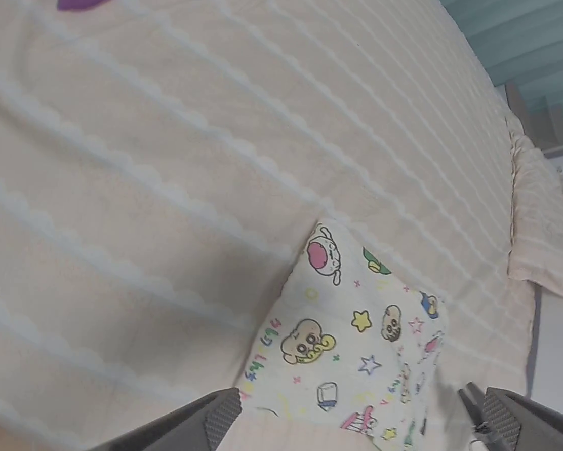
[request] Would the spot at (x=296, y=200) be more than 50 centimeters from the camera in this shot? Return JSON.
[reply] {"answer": false}
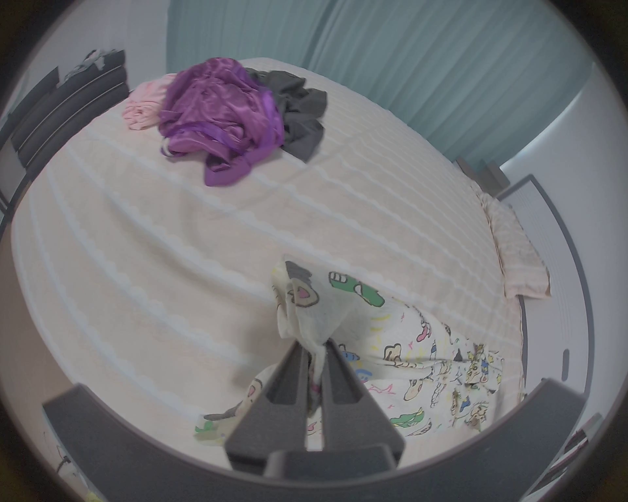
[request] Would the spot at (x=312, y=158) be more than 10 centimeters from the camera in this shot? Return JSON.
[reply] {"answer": true}
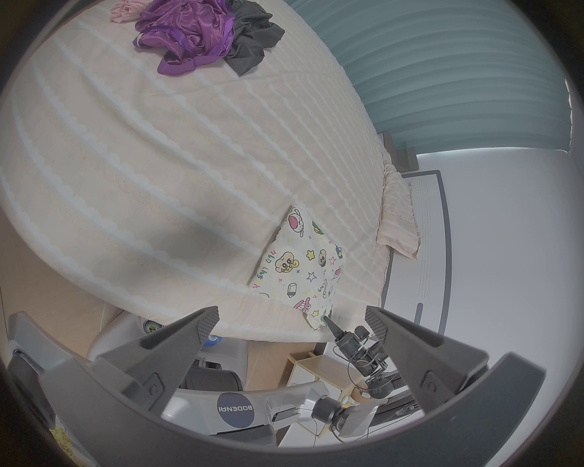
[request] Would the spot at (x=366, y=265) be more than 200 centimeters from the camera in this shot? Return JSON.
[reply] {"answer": false}
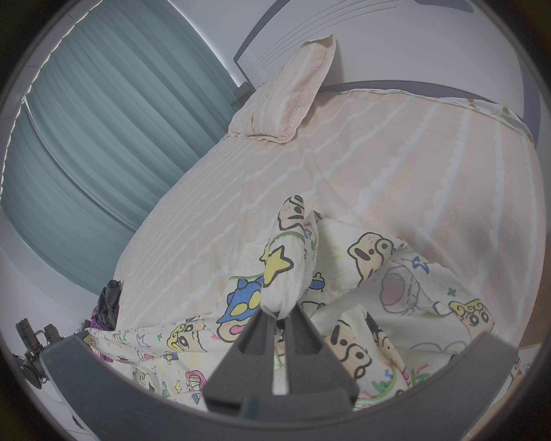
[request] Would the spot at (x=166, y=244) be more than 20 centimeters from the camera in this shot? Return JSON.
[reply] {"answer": true}
